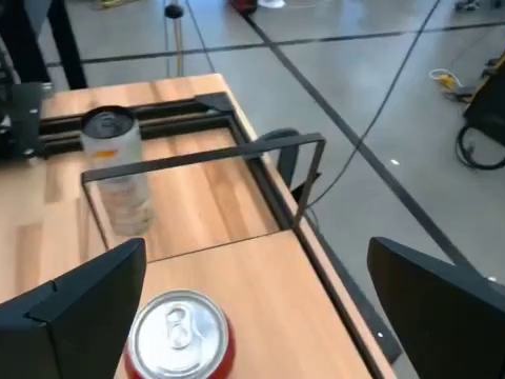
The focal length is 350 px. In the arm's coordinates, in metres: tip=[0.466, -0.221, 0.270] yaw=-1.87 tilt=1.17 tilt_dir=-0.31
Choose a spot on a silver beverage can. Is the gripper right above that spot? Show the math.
Silver beverage can: pixel (110, 131)
Where the gripper would land: below the picture
Offset right in the picture ~ -0.121 m
Offset up in the picture ~ 0.212 m
Picture right, in the arm's axes = (cos(yaw), sin(yaw)) = (cos(-1.87), sin(-1.87)) = (-0.295, -0.956)
Picture up, in the arm's axes = (-sin(yaw), cos(yaw)) = (0.956, -0.295)
Move = offset right * picture right + offset up * picture up = -0.121 * (-0.295, -0.956) + 0.212 * (0.956, -0.295) = (0.238, 0.053) m
Goal = tip + move = (0.466, -0.221) + (0.238, 0.053) = (0.704, -0.168) m
Length of the move = sqrt(0.238**2 + 0.053**2) = 0.244 m
Lined up (within 0.02 m)? 0.244 >= 0.02, so no
